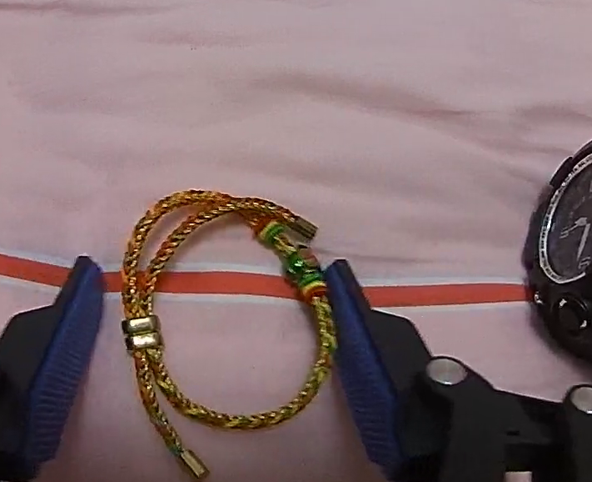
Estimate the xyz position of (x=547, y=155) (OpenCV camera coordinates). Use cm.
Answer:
(8.4, -2.4, 15.3)

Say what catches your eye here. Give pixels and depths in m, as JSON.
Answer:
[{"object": "green-red knot", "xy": [212, 319], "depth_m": 0.113}]

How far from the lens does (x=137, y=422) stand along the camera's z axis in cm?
10.0

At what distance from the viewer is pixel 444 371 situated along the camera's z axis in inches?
3.35

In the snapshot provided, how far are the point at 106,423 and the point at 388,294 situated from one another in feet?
0.232

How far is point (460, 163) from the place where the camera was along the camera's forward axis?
14.5 centimetres

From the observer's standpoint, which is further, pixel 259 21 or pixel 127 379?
pixel 259 21

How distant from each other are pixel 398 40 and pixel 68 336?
0.139 meters

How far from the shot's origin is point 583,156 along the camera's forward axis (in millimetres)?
128

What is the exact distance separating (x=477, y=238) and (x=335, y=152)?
0.152ft

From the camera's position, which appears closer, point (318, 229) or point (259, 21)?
point (318, 229)

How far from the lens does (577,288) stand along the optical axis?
115mm

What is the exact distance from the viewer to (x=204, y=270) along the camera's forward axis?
11.7cm

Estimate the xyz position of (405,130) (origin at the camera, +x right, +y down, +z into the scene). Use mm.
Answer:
(33, -31, 146)

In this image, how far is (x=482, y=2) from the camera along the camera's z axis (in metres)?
0.184

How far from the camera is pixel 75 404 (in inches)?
3.87

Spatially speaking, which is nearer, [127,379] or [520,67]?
[127,379]
